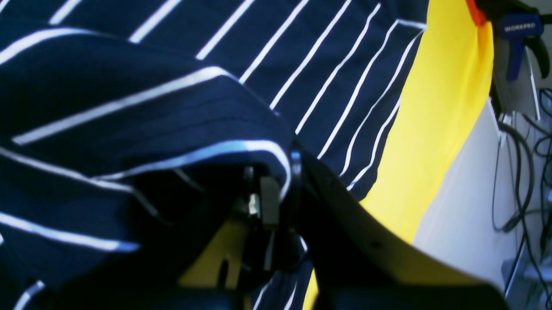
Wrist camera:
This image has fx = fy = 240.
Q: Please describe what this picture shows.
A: The picture shows a close view of rumpled navy fabric with white stripes over a yellow surface, with a dark gripper at the bottom and cables near the right edge.
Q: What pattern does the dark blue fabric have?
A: The fabric has thin white stripes.
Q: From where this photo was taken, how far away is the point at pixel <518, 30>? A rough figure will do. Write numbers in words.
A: thirty-two centimetres
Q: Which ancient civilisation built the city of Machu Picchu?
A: The Inca civilisation
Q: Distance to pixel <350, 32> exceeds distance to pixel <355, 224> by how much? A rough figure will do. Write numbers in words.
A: thirteen centimetres
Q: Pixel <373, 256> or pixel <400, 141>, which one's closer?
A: pixel <373, 256>
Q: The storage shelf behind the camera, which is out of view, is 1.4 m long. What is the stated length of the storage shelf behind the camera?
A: The storage shelf is stated to be 1.4 m long.
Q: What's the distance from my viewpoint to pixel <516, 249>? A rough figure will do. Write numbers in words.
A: forty-nine centimetres
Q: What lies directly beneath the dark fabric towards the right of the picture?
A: A bright yellow surface
